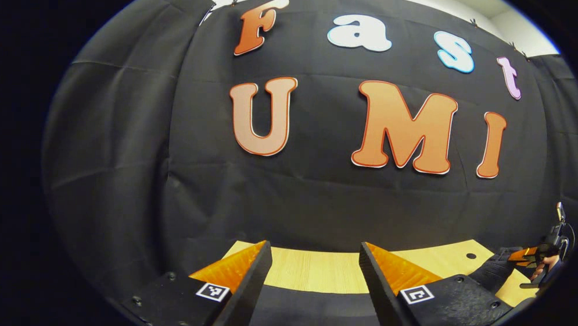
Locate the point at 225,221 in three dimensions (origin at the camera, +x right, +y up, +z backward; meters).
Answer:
(-0.278, -0.277, -0.728)

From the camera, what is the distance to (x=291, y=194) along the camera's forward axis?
63.9 cm

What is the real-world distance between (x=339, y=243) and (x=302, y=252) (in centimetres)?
15.2

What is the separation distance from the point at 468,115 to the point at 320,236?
2.546 ft

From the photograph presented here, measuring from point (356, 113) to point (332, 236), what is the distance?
49.8cm

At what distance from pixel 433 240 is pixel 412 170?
1.241 feet

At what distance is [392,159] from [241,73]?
0.672m

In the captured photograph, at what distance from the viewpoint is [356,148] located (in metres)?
0.554

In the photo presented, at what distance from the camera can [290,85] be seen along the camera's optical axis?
1.950 feet

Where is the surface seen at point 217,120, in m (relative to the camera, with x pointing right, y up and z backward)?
(-0.286, 0.186, -0.681)

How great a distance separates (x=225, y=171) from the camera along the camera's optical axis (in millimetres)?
710

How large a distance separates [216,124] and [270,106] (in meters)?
0.232

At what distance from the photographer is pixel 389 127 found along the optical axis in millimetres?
507

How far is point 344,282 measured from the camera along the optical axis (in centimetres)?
46.2

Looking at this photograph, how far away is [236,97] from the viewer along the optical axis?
2.183 feet

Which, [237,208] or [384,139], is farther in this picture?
[237,208]

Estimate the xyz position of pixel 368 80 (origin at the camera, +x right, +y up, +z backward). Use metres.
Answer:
(0.249, 0.314, -0.516)

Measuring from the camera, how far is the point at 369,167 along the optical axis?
55.2cm

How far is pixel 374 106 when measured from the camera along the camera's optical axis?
0.511 m
